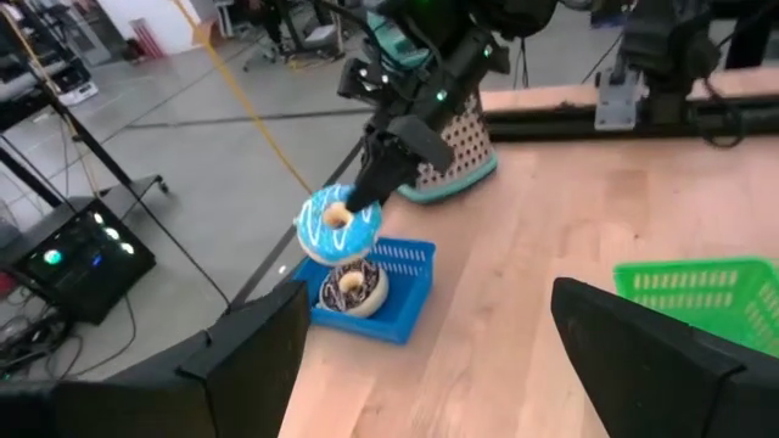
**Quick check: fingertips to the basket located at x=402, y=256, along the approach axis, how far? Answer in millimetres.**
325

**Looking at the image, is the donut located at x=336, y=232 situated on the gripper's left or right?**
left

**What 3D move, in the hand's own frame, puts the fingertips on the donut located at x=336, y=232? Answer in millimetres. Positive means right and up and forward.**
-65, -83, 255

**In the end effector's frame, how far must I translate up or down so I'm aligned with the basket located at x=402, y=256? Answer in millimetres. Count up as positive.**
-139

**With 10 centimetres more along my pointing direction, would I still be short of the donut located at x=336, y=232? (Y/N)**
Y

